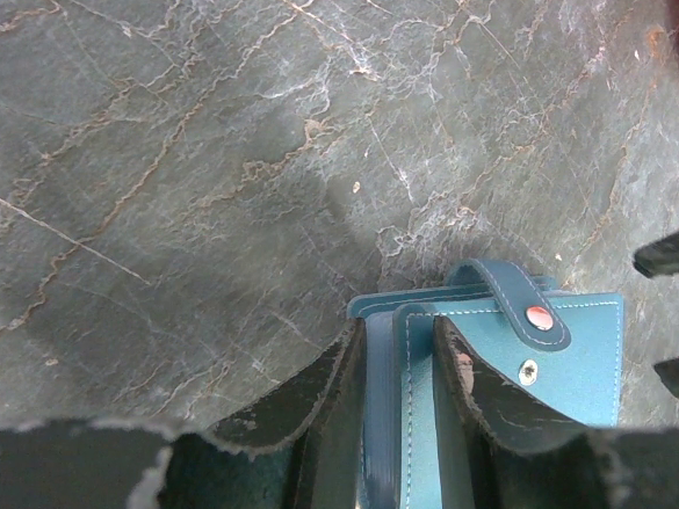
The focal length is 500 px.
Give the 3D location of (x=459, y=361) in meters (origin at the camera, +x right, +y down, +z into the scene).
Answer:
(0.025, 0.023, 0.103)

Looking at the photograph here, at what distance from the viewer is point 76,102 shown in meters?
0.13

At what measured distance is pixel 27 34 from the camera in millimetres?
121

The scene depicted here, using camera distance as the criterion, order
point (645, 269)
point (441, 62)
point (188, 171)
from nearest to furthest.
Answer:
point (645, 269)
point (188, 171)
point (441, 62)

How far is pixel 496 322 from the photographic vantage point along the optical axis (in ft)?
0.52

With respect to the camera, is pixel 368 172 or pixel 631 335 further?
pixel 631 335

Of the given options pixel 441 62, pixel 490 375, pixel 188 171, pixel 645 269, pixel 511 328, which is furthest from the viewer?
pixel 441 62

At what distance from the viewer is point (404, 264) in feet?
0.57

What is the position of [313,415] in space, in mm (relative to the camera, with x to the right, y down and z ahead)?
(-4, 26, 80)

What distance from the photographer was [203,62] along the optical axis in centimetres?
14.0

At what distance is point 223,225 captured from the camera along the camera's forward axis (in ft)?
0.47

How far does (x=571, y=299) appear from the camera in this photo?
172 mm

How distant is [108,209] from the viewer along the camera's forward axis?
13.0 centimetres

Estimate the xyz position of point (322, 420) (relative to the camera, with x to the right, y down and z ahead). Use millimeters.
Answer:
(-2, 25, 77)

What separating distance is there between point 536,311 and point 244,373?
3.58 inches

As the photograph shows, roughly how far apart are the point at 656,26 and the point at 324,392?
28.2 cm

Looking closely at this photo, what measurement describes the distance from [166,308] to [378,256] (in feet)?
0.22

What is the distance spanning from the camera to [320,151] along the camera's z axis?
0.16 metres

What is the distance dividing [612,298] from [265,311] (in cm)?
12.9

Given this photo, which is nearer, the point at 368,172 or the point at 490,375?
the point at 490,375

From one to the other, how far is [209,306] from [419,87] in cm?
10.2

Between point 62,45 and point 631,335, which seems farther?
point 631,335

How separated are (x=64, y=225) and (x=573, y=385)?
0.539ft
